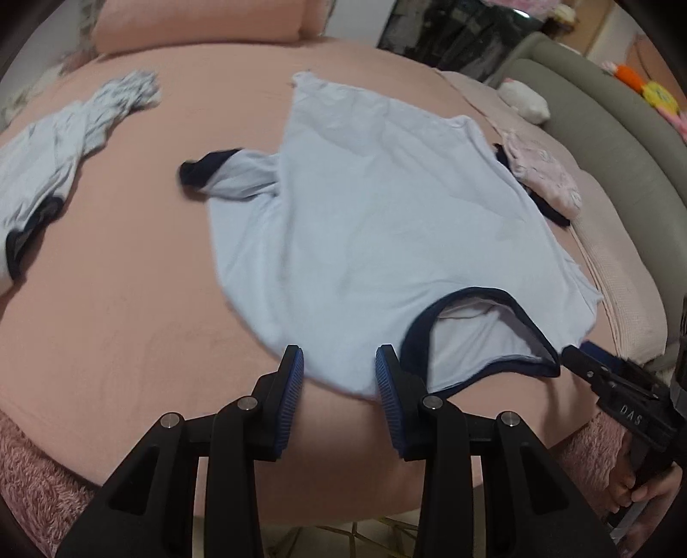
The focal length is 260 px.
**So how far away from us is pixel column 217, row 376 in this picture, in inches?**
~4.5 inches.

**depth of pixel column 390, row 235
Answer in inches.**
~7.3 inches.

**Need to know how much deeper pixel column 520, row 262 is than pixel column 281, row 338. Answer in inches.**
~3.5 inches.

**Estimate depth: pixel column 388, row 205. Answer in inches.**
~8.0 inches.

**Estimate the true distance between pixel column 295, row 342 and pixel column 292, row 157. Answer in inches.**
~6.1 inches.

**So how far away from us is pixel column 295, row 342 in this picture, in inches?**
~5.1 inches.

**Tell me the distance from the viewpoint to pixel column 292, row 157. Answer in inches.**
~8.0 inches.

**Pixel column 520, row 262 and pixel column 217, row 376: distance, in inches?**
~10.6 inches.

